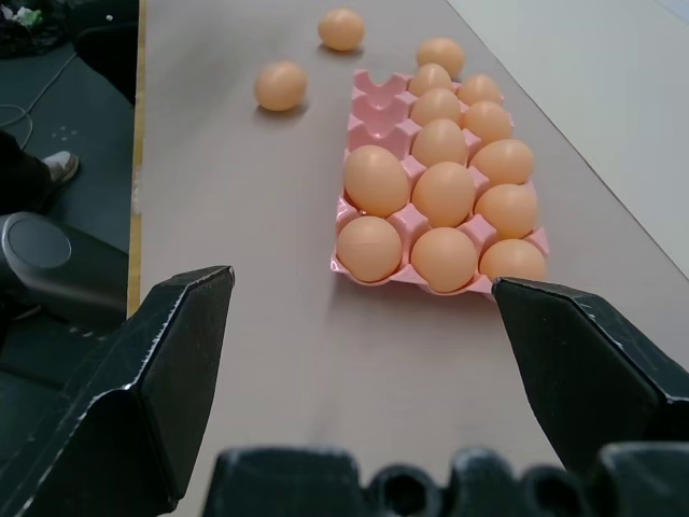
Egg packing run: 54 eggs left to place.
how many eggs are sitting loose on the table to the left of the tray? There are two loose eggs to the left of the tray.
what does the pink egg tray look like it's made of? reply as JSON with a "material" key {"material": "plastic"}
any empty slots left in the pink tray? Yes, on the left side.
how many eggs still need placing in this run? There are 54 eggs left to place.
Camera distance of the carton at (371, 108)? About 36.0 cm
